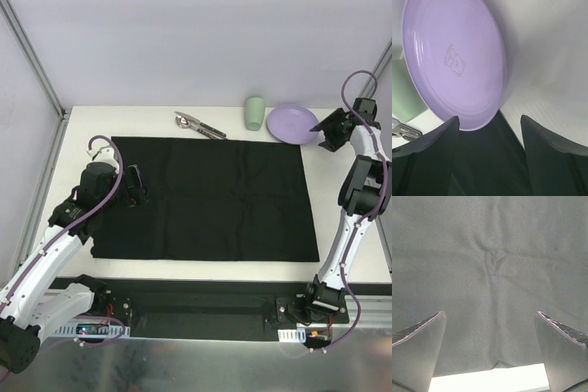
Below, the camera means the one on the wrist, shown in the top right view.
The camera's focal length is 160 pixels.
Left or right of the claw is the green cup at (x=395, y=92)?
Left
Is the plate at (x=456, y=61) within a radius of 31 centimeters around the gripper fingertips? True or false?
True
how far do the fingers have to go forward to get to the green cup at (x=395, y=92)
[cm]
About 10.7 centimeters
